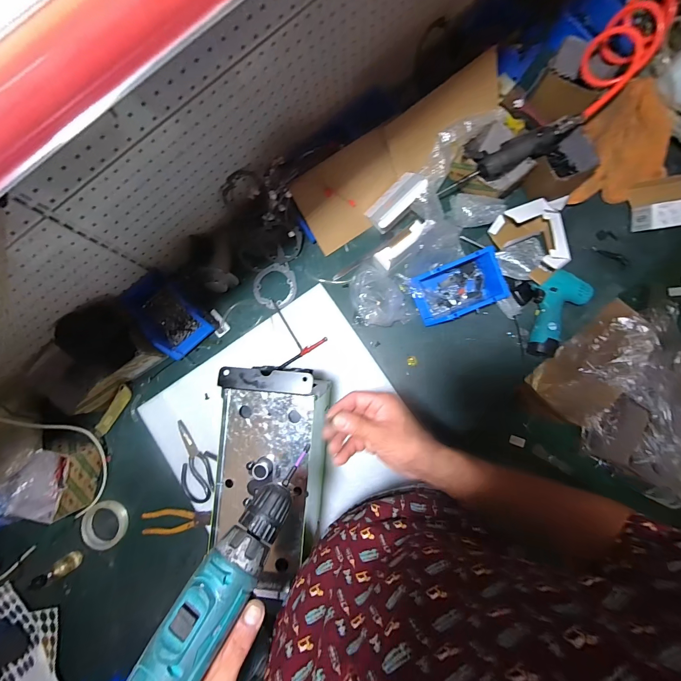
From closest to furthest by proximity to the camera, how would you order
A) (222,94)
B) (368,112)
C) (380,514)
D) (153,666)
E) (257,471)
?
1. (153,666)
2. (380,514)
3. (257,471)
4. (222,94)
5. (368,112)

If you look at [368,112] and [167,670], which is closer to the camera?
[167,670]

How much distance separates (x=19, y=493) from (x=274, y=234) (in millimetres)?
724

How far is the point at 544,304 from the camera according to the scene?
27.82 inches

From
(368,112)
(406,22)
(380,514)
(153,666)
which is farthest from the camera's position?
(368,112)

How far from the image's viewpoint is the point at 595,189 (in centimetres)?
75.3

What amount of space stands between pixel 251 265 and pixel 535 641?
777mm

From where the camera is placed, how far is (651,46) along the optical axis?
0.605 meters

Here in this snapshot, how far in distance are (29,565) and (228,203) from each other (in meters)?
0.915

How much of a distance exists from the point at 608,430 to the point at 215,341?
121.6 centimetres

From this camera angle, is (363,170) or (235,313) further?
(235,313)

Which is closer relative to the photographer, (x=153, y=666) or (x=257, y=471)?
(x=153, y=666)

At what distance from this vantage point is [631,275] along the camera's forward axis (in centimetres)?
73.6

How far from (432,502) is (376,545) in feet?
0.359

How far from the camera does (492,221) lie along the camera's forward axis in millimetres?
702

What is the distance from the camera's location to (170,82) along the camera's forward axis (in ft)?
1.508

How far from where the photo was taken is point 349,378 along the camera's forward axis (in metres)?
0.712

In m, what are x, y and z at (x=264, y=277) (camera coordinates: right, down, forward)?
(-0.187, -0.154, 0.775)

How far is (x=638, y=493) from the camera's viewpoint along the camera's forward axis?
1297mm

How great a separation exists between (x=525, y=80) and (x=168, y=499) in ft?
4.276

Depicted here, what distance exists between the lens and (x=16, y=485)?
0.598 metres

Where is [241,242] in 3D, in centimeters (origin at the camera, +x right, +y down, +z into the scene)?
(-24.0, -23.9, 76.9)

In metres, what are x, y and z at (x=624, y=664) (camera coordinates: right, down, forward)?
(0.140, 0.160, 0.156)
